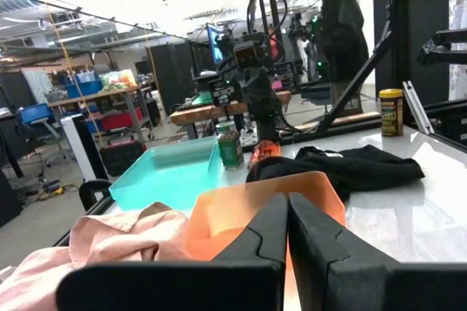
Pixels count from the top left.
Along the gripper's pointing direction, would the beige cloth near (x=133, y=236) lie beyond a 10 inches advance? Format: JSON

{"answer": false}

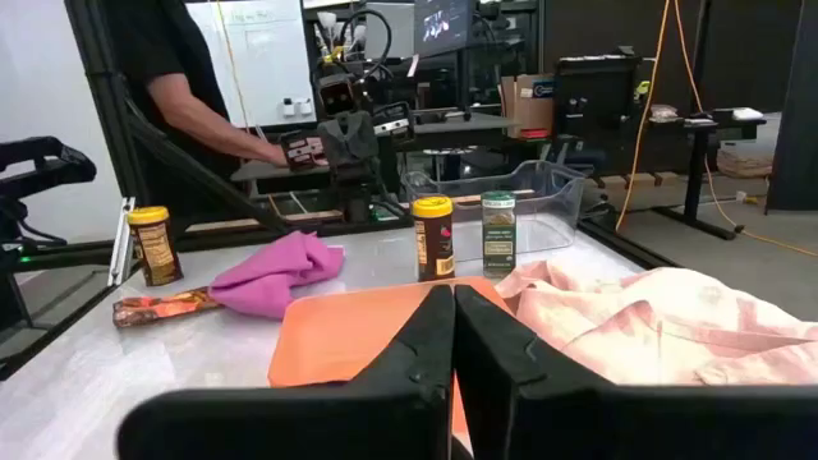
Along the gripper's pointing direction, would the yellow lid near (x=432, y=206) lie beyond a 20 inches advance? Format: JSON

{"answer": false}

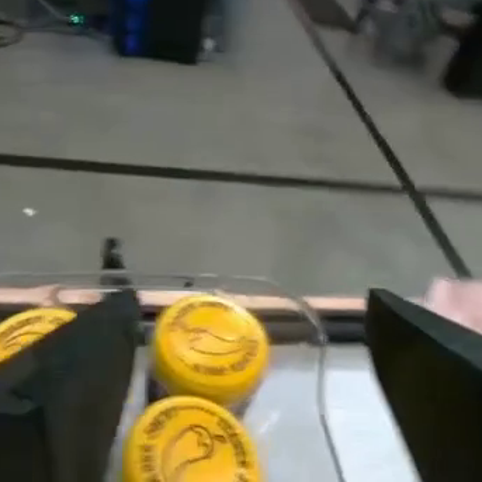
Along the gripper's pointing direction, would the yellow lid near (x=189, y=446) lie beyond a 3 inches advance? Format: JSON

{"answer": false}

